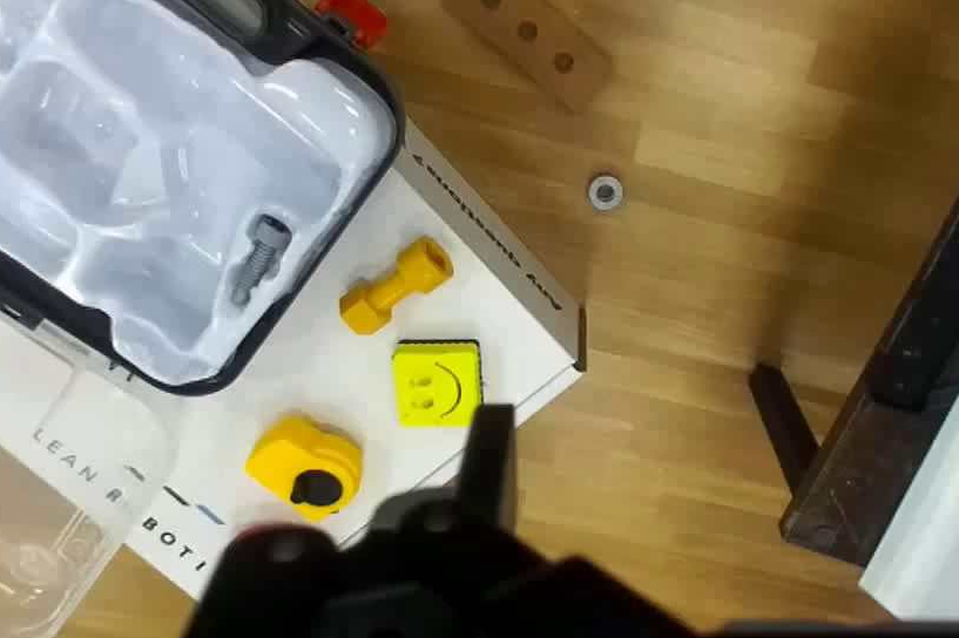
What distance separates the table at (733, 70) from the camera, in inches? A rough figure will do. 23
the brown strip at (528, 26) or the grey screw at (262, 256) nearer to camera grey screw
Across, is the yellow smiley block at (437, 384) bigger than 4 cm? yep
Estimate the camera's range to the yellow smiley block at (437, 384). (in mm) 524
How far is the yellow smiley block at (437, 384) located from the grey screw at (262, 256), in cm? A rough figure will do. 12
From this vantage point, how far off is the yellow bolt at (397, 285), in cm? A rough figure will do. 50
